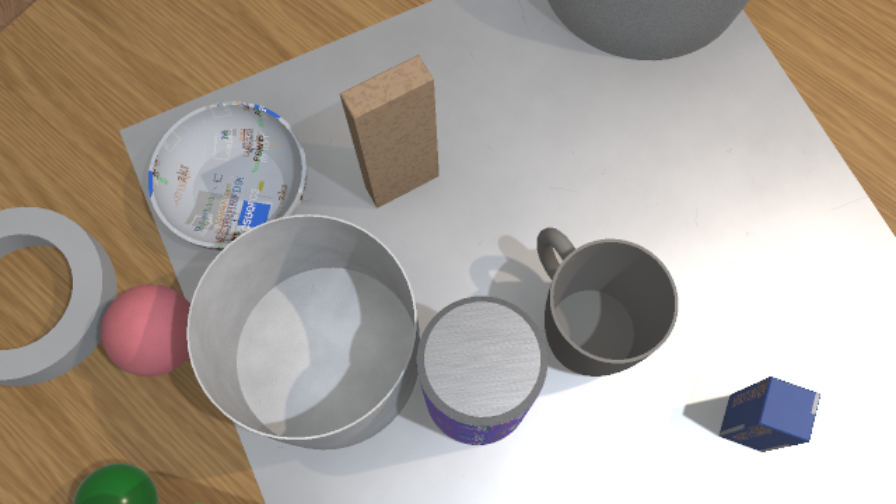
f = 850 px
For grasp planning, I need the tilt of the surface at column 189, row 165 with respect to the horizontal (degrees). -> 39
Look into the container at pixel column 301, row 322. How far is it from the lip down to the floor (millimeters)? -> 94
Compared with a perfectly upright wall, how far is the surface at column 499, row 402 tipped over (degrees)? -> 90
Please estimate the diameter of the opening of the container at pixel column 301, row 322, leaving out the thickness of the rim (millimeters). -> 121
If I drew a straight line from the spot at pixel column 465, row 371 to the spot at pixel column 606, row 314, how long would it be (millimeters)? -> 162
